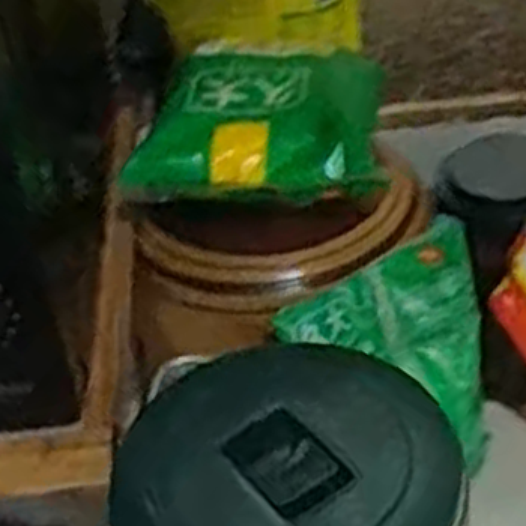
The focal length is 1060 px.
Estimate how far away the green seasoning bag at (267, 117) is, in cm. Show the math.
Opposite edges: (118, 178), (383, 180)
Actual size ≈ 15.7 cm
Size in the image = sqrt((383 - 118)^2 + (180 - 178)^2) = 265 px
Depth = focal length * actual size / size in the image = 1060 * 15.7 / 265 = 62.8 cm
